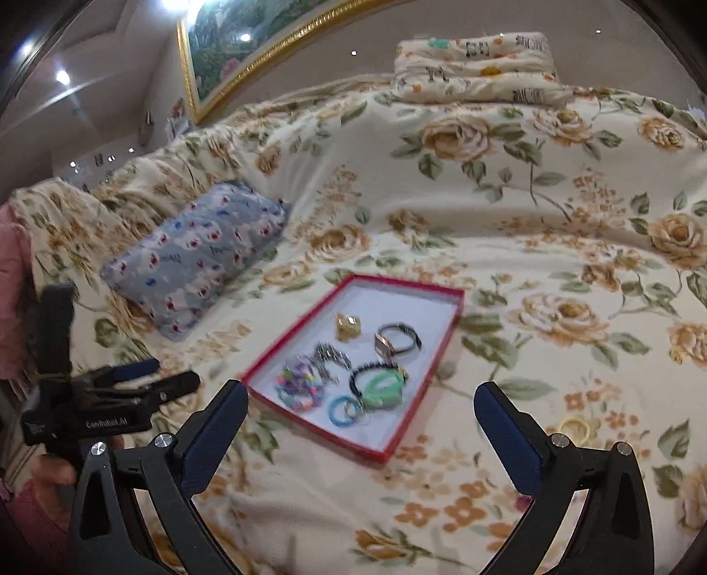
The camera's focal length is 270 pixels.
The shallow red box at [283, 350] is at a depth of 0.387 meters.
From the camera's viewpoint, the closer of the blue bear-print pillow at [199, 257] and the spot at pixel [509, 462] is the spot at pixel [509, 462].
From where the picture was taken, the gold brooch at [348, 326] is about 0.393 meters away.
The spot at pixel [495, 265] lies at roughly 0.459 meters from the camera.
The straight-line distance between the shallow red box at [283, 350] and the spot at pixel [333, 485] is 0.218 meters.
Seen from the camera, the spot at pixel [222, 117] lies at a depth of 1.129 meters.
